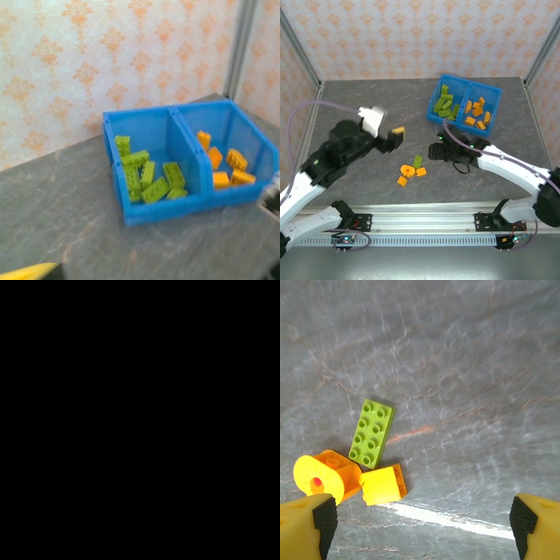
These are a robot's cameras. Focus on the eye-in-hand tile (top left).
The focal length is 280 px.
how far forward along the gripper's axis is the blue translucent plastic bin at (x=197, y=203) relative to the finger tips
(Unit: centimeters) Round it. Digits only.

37

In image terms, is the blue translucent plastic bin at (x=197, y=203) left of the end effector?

No.

